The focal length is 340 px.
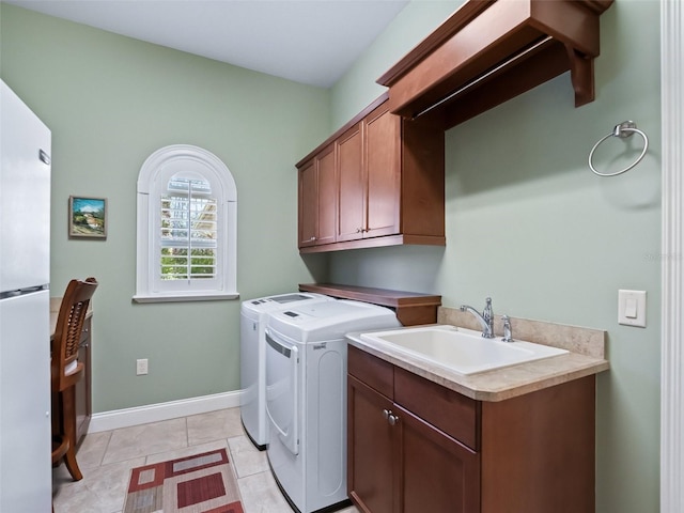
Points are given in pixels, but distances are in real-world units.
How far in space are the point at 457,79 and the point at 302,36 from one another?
5.43 ft

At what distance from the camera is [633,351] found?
3.80 feet

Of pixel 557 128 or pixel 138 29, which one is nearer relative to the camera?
pixel 557 128

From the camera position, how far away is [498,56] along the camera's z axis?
4.35 ft

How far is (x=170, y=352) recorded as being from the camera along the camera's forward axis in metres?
2.75

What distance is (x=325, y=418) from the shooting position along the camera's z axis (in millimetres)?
1676

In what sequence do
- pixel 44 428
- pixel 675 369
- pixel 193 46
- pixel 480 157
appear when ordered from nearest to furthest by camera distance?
pixel 675 369, pixel 44 428, pixel 480 157, pixel 193 46

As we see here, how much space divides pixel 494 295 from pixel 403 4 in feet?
6.64

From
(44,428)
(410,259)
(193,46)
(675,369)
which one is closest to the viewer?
(675,369)

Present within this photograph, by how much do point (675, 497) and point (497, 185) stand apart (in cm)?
127

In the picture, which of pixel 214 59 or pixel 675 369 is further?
pixel 214 59

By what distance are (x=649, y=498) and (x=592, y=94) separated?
1.40m

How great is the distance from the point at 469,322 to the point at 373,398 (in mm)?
667

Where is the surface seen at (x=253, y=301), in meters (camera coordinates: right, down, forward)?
(-0.70, 0.36, 2.69)

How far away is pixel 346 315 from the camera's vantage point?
1.83 m

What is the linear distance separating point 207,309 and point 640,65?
2.96m

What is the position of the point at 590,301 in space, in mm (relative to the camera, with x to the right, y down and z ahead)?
(939, 172, 1281)

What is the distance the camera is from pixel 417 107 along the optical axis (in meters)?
1.75

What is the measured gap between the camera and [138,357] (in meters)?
2.64

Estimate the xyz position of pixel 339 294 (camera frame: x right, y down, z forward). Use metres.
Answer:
(-0.02, 0.28, 2.54)

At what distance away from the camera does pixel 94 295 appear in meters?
2.51

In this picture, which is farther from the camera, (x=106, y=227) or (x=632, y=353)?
(x=106, y=227)

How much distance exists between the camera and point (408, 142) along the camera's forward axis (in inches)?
72.8
